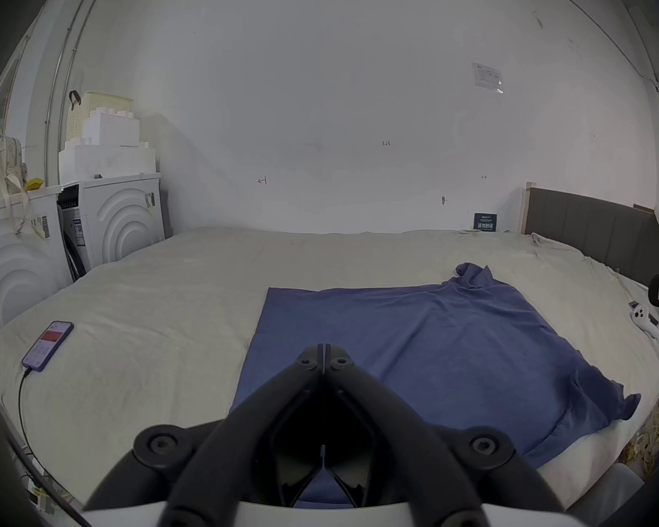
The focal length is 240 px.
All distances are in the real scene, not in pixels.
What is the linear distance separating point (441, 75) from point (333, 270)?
1230 mm

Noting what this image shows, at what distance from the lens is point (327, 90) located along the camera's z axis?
3.219 ft

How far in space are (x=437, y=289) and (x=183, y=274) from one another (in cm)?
68.9

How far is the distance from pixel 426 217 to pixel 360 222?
36.6 cm

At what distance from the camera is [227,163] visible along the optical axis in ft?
3.657

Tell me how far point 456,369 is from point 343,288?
31.4 cm

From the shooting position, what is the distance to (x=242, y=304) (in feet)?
1.604

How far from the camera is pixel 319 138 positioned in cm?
107.3

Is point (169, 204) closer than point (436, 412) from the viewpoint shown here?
No

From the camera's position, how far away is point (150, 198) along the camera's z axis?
3.176 feet

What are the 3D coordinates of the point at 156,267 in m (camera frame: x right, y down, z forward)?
(-0.547, 0.025, 0.620)

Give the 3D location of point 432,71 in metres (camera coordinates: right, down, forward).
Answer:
(0.576, -1.027, 0.915)

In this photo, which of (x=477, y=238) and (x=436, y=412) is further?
(x=477, y=238)

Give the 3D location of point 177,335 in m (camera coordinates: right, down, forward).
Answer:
(-0.280, 0.139, 0.367)

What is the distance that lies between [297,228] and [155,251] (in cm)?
71.5

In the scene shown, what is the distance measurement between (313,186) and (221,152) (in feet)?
1.789

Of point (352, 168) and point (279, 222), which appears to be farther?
point (279, 222)

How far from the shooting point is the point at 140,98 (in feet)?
3.065

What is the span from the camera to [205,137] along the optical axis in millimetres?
1060

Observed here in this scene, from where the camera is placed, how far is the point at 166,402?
0.773 ft

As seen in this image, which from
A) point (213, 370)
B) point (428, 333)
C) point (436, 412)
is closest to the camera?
point (436, 412)

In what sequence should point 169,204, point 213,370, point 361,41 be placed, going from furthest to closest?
point 169,204, point 361,41, point 213,370

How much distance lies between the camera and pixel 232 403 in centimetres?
26.0
